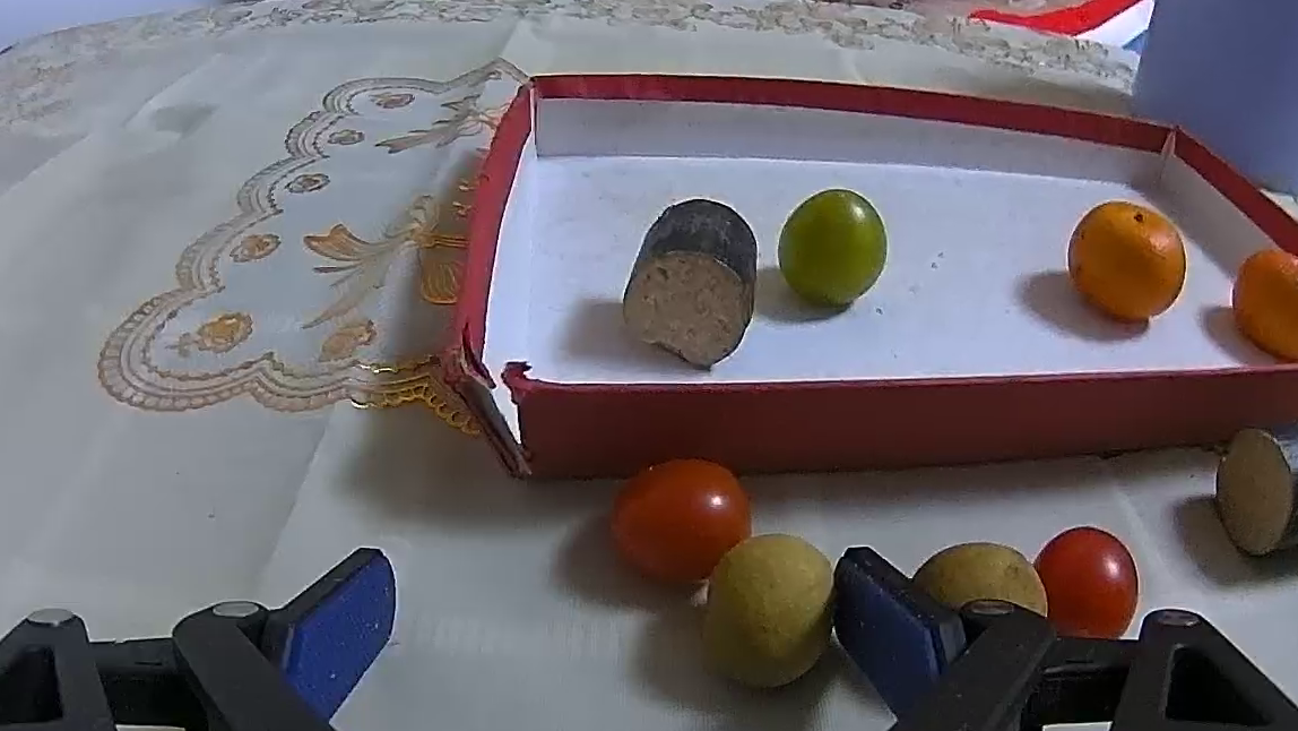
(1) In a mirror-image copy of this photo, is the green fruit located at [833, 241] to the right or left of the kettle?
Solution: Right.
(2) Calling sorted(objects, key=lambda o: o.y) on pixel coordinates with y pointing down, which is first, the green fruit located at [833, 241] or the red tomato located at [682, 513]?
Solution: The green fruit.
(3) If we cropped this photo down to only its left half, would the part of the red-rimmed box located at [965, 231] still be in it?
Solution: No.
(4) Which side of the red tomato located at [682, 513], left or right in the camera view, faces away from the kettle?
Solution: Left.
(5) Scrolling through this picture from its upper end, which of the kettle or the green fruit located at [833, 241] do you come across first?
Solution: The kettle.
